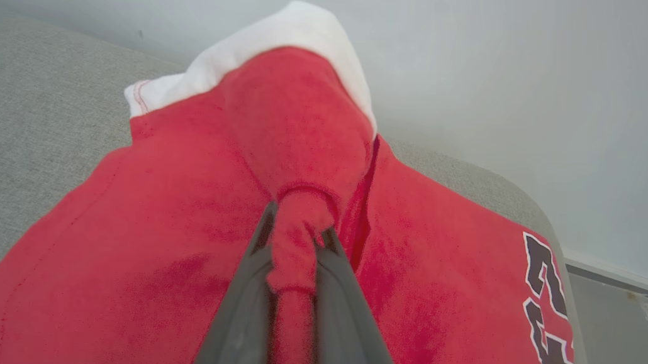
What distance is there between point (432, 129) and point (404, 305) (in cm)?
31.1

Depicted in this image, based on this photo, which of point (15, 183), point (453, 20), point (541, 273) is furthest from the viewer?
point (453, 20)

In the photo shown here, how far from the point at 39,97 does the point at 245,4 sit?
0.730 feet

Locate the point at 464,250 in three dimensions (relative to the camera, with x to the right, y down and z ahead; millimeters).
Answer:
(101, 49, 225)

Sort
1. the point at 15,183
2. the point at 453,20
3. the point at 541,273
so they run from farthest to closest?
the point at 453,20 > the point at 541,273 > the point at 15,183

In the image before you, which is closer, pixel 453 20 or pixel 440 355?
pixel 440 355

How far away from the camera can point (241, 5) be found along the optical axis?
34.3 cm

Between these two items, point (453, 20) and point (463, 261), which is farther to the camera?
point (453, 20)

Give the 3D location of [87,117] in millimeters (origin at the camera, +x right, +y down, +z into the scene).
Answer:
(-170, -47, 212)

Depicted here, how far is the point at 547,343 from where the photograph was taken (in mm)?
210

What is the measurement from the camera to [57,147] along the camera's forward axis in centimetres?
19.2

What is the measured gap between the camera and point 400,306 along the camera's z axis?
0.184 m

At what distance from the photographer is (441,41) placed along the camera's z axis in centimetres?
34.6

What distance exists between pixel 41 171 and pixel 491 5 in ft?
1.303

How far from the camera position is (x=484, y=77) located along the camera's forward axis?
37.0cm

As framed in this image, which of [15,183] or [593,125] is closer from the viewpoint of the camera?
[15,183]

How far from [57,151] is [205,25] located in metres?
0.242

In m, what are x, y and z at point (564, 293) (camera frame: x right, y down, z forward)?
(0.204, 0.095, 0.262)

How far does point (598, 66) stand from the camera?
33.8 cm

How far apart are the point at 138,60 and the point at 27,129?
0.109m

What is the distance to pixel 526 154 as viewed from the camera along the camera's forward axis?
449mm

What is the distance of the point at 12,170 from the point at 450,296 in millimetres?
284

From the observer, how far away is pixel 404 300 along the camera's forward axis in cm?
18.7
